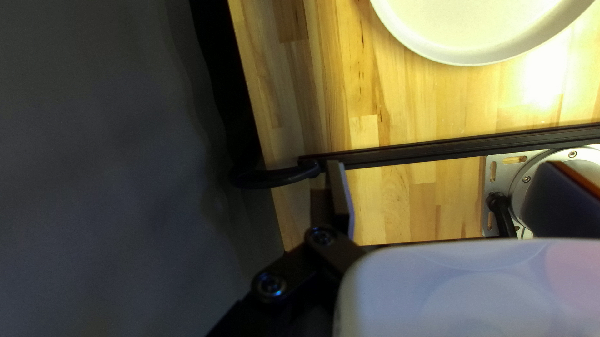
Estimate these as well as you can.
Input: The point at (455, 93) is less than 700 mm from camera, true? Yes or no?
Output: yes
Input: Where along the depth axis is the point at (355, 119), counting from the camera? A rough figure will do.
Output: approximately 412 mm
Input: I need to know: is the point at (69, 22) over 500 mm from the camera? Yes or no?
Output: no
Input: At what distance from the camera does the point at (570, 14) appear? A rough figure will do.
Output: approximately 330 mm
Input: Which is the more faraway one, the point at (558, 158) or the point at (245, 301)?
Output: the point at (558, 158)
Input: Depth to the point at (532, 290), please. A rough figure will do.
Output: approximately 66 mm
